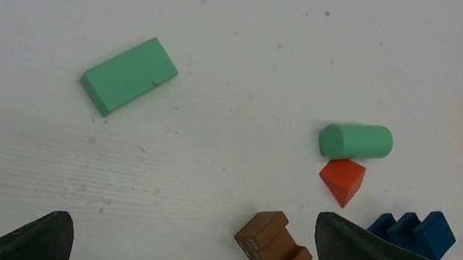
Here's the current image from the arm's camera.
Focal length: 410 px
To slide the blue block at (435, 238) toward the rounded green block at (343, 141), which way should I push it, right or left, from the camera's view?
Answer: left
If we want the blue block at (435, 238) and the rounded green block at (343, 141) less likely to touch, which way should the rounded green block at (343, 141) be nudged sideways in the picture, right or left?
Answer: left
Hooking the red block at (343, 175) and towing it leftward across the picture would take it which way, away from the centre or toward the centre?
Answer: toward the centre
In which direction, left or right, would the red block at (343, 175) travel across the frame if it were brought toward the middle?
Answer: left
